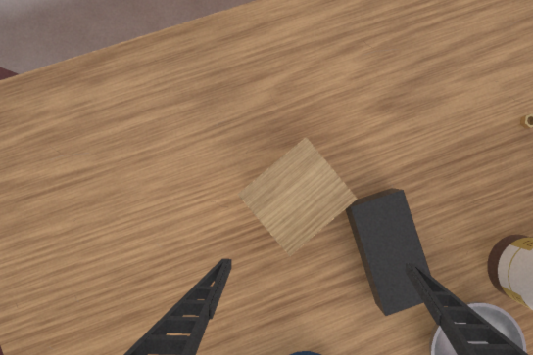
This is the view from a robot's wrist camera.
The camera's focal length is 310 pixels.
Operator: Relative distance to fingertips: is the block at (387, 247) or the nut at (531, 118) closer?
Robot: The block.
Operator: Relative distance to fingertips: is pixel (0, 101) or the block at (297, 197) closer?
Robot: The block at (297, 197).
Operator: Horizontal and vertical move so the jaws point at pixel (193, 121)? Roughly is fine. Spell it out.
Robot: Eleven centimetres left, seven centimetres up.
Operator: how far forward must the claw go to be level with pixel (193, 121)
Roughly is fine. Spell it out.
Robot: Fourteen centimetres.
